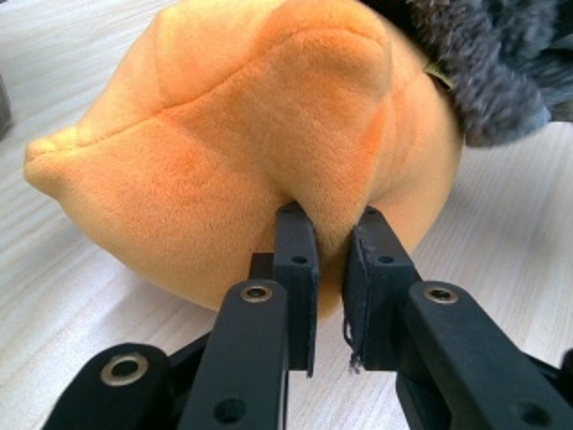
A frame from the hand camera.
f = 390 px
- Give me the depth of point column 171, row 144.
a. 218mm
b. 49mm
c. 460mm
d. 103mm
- d
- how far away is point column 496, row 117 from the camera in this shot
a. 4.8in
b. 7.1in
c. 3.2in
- a
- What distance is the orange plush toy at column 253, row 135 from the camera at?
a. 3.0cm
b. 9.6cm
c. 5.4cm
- b
